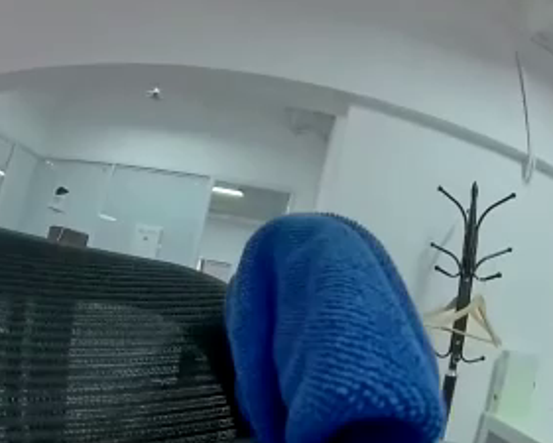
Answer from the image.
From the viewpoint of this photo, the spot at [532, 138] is 133.0cm away.
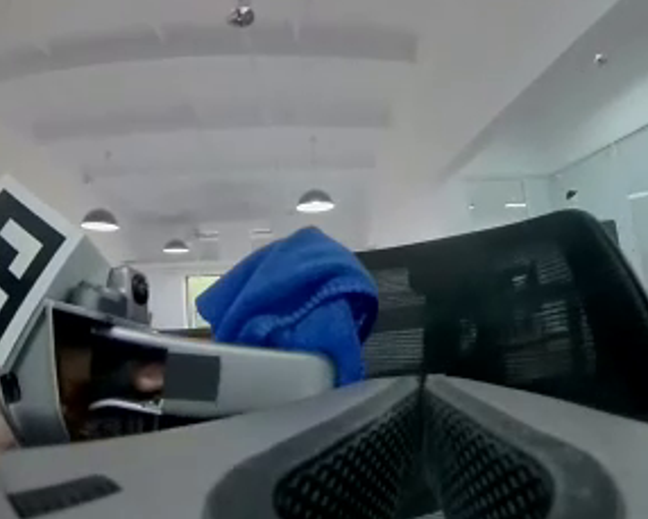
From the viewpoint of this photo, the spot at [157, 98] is 401.8cm away.
